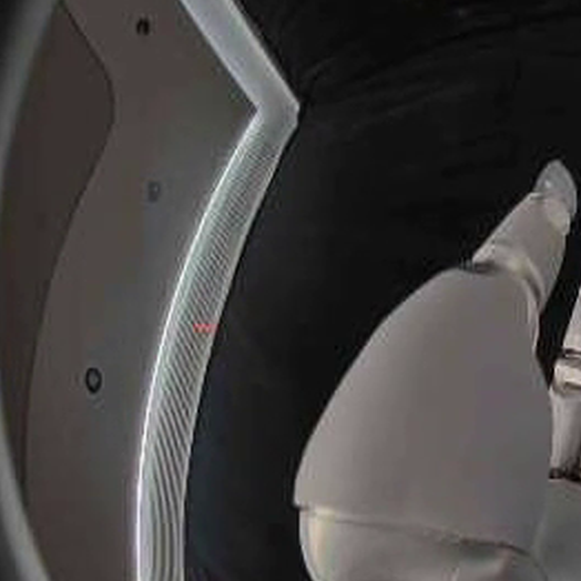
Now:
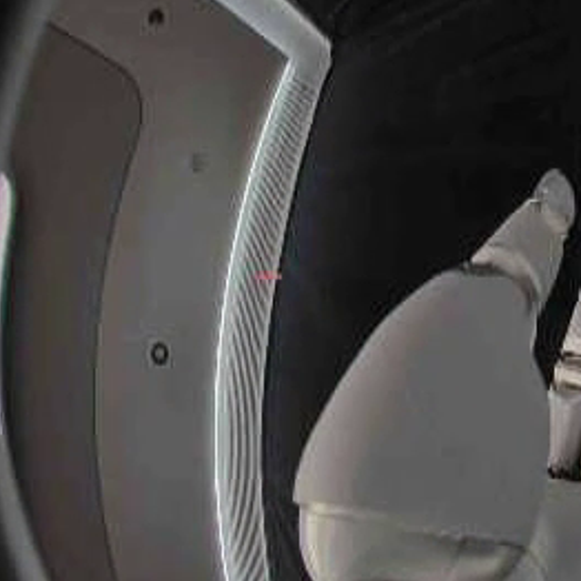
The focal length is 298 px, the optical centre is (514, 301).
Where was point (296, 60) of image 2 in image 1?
[263, 115]
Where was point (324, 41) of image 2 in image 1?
[294, 102]
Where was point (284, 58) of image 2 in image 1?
[253, 109]
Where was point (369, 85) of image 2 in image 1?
[326, 174]
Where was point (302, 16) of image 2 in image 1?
[277, 70]
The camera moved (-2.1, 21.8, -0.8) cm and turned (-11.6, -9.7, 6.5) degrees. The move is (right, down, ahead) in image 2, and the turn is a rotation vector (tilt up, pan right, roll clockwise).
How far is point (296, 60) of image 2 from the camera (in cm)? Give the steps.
Match in image 1: (263, 115)
Lens distortion: too large to triangulate
Depth by eye ≈ 130.4 cm
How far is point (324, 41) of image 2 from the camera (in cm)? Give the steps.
Match in image 1: (294, 102)
Lens distortion: too large to triangulate
Depth by eye ≈ 143.8 cm
